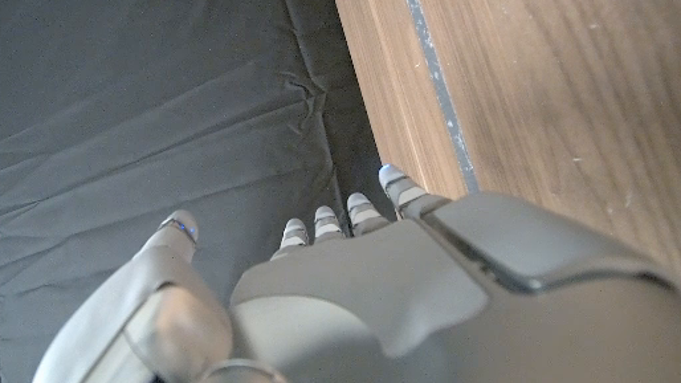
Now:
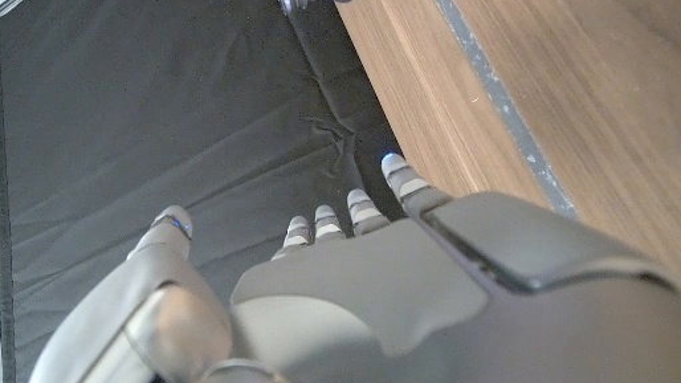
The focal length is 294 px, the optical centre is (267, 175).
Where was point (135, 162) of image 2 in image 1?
[110, 101]
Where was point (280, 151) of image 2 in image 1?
[252, 103]
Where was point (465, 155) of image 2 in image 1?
[409, 119]
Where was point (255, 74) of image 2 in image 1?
[234, 21]
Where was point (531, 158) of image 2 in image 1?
[450, 123]
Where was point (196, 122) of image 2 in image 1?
[172, 66]
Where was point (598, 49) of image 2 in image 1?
[494, 22]
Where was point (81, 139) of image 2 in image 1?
[56, 73]
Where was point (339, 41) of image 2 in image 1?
out of view
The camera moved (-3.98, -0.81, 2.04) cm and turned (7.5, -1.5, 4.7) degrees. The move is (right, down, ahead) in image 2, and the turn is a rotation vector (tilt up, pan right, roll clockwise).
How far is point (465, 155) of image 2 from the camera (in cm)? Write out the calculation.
Match in image 1: (409, 119)
Lens distortion: small
With the camera's turn undone = (409, 119) rotated by (-7.5, 1.5, -4.7) degrees = (412, 146)
Shift in x = 412 − 465 = -53 px
Pixels from centre = 412 − 267 = 145 px
Depth = (focal length × move right − pixels from centre × move ahead) / shift = (294 × (-3.98) − 145 × 2.04) / (-53) = (-1170.12 − 295.8) / (-53) = -1465.92 / (-53) = 27.7 cm
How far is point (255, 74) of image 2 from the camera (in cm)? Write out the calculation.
Match in image 1: (234, 21)
Lens distortion: small, but non-square pixels can throw off triangulation
Depth by eye ≈ 53.0 cm
